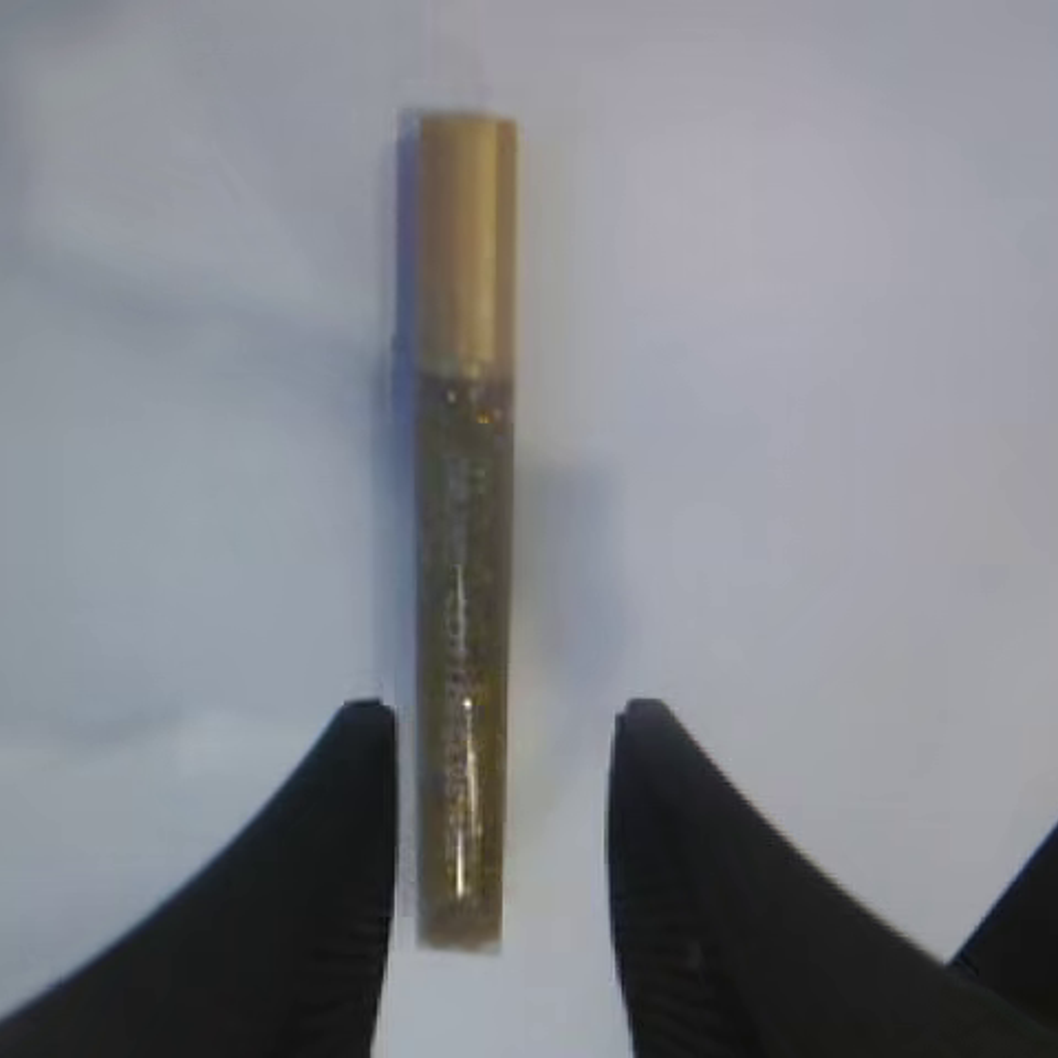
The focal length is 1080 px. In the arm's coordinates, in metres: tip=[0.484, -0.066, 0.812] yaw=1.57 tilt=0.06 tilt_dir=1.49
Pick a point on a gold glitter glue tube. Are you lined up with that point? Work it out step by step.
Gold glitter glue tube: pixel (463, 148)
Spot straight below the gripper: (489, 623)
Error right in the image ≈ -0.003 m
Error up in the image ≈ 0.064 m
Image right, in the arm's axes = (cos(yaw), sin(yaw)) = (cos(1.57), sin(1.57)) = (0.001, 1.000)
Image up, in the arm's axes = (-sin(yaw), cos(yaw)) = (-1.000, 0.001)
Move = error right × image right + error up × image up = -0.003 × (0.001, 1.000) + 0.064 × (-1.000, 0.001) = (-0.064, -0.003) m
Target = tip + move = (0.484, -0.066) + (-0.064, -0.003) = (0.420, -0.069) m
Length of the move = √((-0.064)² + (-0.003)²) = 0.064 m
Lined up (within 0.02 m)? 0.064 ≥ 0.02, so no
